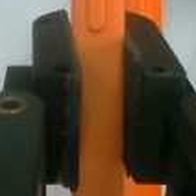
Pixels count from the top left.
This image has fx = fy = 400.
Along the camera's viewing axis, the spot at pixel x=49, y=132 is 3.4 inches out.
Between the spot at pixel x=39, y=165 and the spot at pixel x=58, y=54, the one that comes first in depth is the spot at pixel x=39, y=165.
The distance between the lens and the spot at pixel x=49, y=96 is 3.3 inches.
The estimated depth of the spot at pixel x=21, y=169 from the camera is 2.4 inches.
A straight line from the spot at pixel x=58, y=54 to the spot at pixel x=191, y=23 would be 8.6 inches long.
